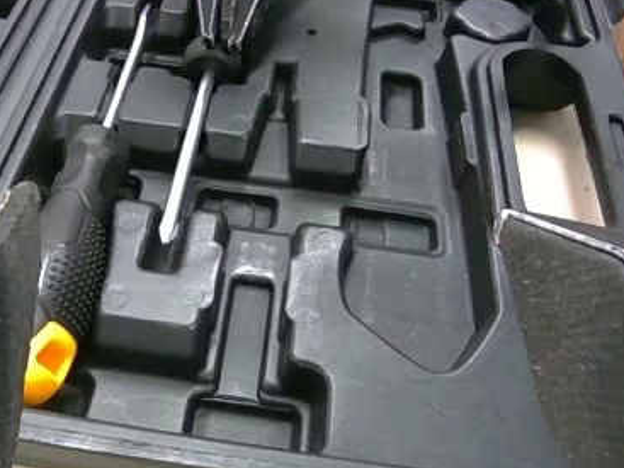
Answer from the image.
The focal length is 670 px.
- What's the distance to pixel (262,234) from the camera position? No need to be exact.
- about 19 cm
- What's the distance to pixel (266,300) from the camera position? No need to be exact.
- about 18 cm
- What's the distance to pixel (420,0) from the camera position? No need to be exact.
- about 27 cm
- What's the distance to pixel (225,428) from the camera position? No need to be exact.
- about 16 cm
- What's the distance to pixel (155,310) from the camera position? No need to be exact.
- about 16 cm
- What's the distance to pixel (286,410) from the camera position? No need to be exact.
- about 16 cm
